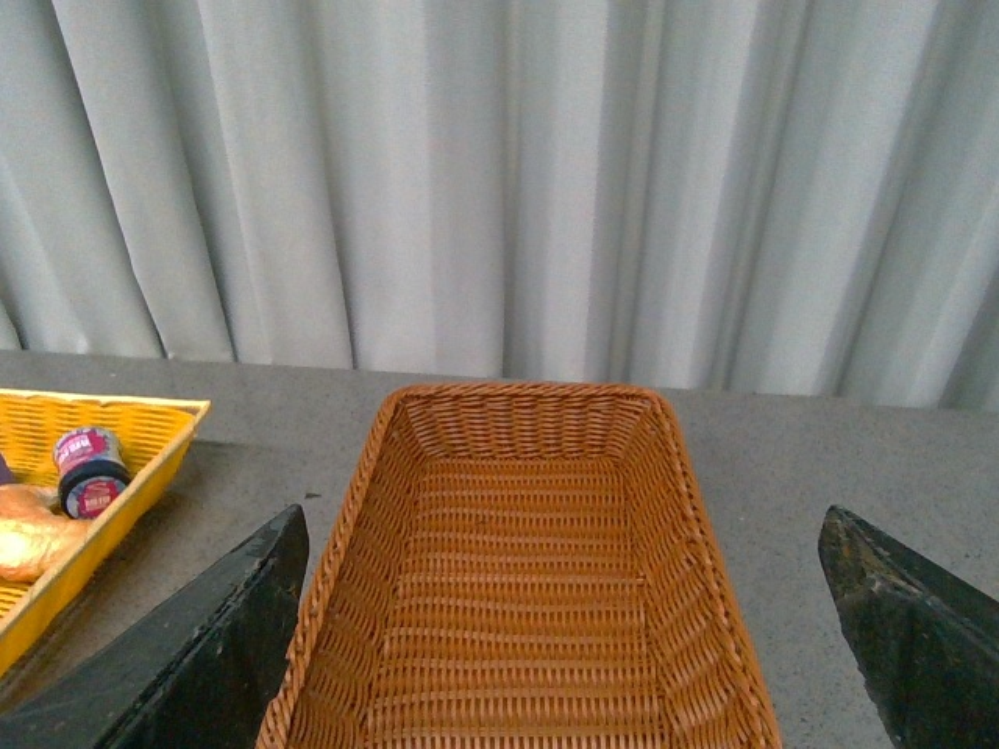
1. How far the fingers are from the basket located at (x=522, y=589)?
About 0.353 m.
